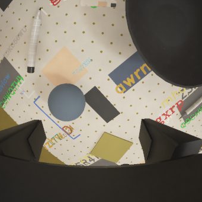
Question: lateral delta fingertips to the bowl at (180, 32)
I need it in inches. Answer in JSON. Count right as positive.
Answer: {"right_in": 5.5}

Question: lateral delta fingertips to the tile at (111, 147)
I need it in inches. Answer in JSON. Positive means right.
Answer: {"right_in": 1.1}

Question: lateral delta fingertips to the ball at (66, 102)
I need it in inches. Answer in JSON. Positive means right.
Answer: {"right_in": -1.4}

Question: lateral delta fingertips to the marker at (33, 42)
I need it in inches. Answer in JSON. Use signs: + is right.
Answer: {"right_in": -3.8}

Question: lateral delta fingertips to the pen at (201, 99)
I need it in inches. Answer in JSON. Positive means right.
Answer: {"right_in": 8.2}

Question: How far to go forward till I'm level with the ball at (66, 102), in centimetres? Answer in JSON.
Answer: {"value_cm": 7.3}

